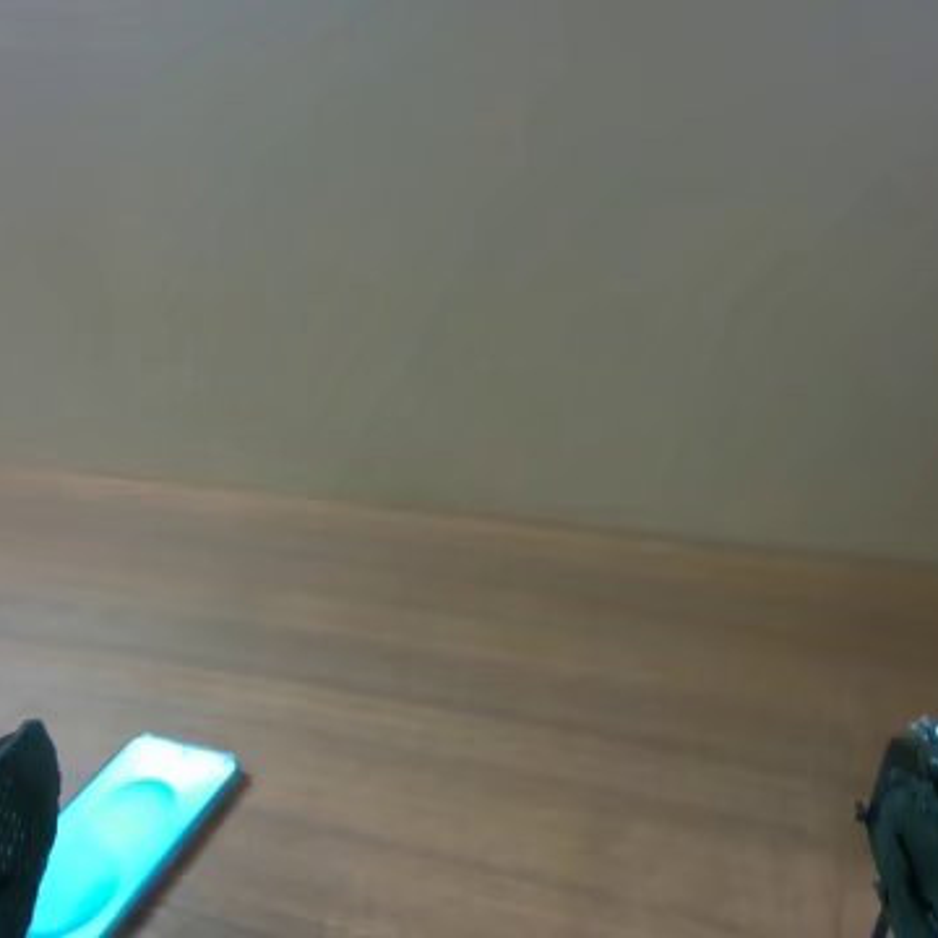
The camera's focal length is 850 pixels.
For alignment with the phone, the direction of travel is left.
